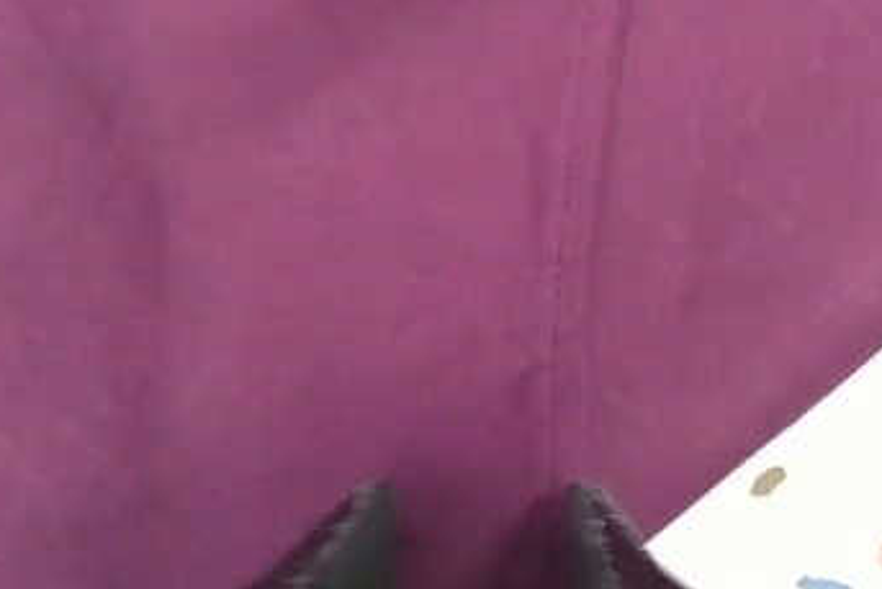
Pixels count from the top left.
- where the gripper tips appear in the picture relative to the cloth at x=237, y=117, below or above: below
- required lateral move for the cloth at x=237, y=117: left
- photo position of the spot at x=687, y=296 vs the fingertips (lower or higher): higher
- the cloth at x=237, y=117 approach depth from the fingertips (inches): 2.0
